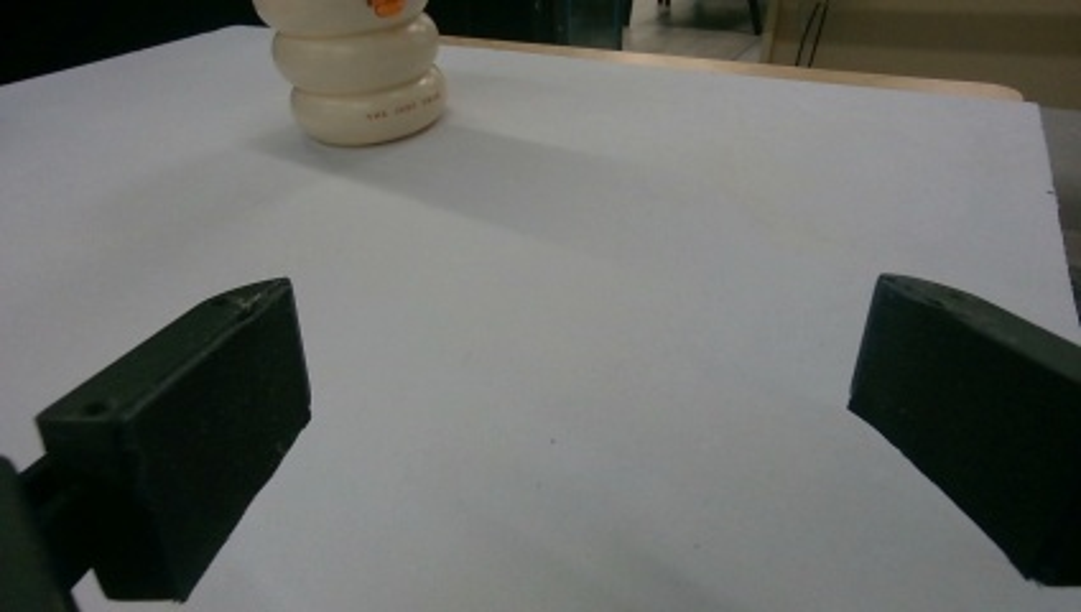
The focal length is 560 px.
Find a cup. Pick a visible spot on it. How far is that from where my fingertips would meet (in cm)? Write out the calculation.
Where the fingertips would meet: at (583, 338), depth ≈ 11.2 cm
Cup: at (358, 67), depth ≈ 31.9 cm
Forward = object depth - fingertip depth = 31.9 - 11.2 = 20.7 cm
Right of the fingertips ≈ -11.4 cm
Down from the fingertips ≈ -14.4 cm
Total distance = √(forward² + right² + down²) = √(20.7² + (-11.4)² + (-14.4)²) = 27.7 cm
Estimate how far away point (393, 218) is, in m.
0.277
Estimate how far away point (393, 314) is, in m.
0.217
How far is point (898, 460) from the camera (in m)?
0.150
